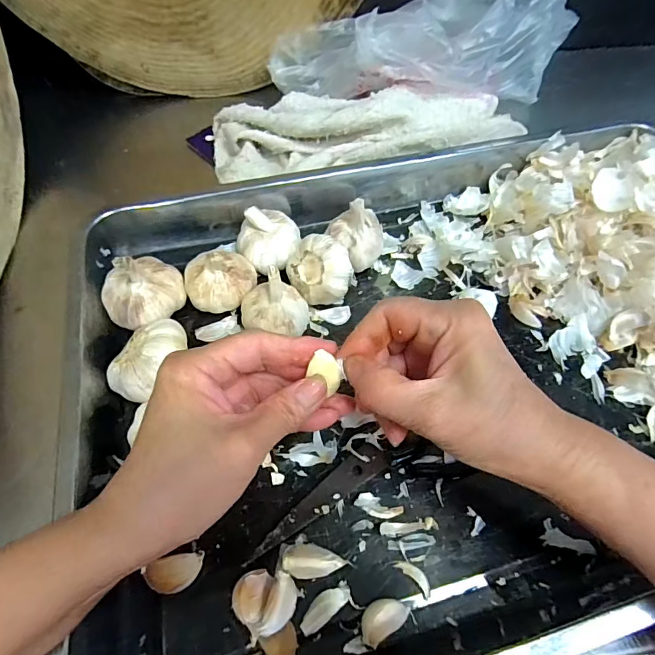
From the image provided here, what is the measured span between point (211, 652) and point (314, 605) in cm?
6.4

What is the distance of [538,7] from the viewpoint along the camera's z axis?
1.394 feet

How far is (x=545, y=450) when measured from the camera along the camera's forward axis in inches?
7.81

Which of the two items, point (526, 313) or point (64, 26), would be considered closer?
point (526, 313)

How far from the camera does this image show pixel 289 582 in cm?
25.6

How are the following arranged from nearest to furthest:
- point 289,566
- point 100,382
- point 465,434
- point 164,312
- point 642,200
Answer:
point 465,434 < point 289,566 < point 100,382 < point 164,312 < point 642,200

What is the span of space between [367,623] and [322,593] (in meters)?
0.031

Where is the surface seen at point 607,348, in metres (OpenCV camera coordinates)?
(0.229, 0.017, 0.355)

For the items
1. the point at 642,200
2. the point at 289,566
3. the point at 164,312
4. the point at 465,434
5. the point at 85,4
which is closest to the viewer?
the point at 465,434

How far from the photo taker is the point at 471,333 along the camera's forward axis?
0.669ft

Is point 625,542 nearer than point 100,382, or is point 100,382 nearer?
point 625,542

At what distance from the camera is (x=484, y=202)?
43.1 centimetres

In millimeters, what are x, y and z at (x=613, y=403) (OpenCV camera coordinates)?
(222, 59, 336)

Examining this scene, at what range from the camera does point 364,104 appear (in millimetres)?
428

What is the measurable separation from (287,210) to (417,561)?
1.040 ft

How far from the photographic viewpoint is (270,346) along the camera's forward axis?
22.0 centimetres

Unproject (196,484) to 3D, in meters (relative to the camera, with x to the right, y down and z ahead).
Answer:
(-0.057, 0.068, 0.188)

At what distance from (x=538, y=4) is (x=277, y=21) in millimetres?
268

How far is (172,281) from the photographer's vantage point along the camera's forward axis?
1.158ft

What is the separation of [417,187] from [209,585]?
1.343 ft

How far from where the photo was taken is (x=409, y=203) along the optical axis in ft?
1.451

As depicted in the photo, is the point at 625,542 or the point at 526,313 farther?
the point at 526,313

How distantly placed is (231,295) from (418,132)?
262 mm
